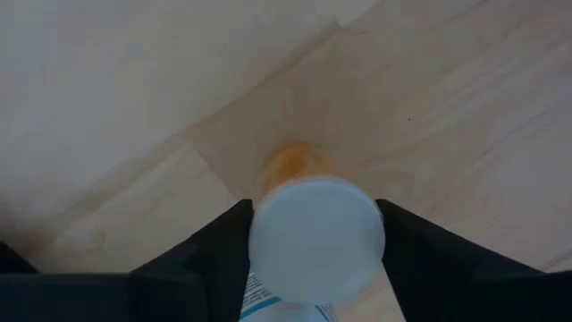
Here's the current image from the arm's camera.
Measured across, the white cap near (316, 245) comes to 40 millimeters.
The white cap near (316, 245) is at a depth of 87 millimeters.
